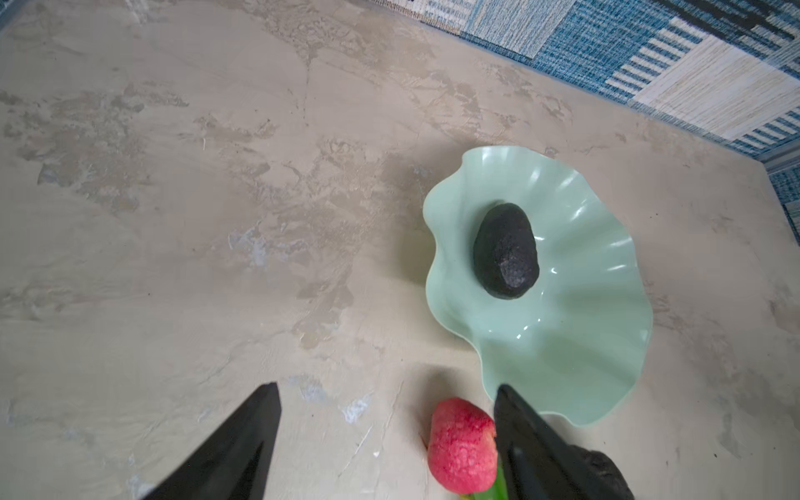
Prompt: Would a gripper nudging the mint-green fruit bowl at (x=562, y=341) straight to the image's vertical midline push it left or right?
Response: Left

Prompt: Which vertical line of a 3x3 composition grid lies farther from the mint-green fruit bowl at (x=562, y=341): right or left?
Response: Left

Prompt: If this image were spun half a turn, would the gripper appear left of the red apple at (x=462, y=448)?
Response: No

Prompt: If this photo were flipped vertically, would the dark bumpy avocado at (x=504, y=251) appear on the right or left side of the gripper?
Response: Right

